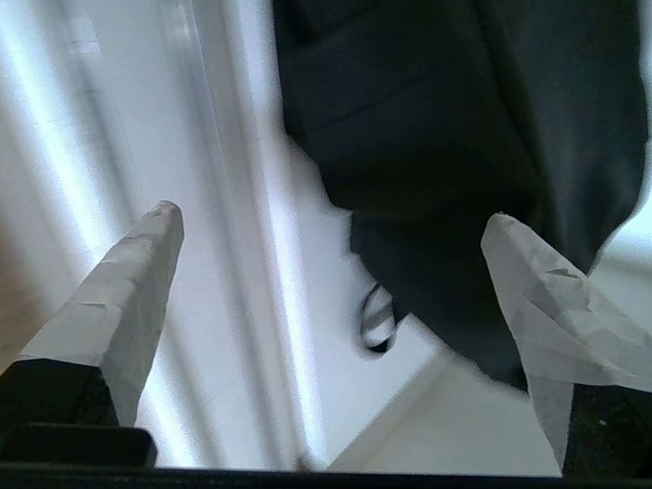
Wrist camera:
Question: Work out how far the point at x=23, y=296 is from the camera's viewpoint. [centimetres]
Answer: 17.8

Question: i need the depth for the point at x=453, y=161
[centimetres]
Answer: 16.7

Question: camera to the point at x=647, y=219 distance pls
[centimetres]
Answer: 52.3

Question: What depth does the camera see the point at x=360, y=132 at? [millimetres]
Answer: 172

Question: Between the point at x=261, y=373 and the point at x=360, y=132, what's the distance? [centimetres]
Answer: 12.2

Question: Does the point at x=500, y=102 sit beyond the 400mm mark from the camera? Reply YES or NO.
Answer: NO

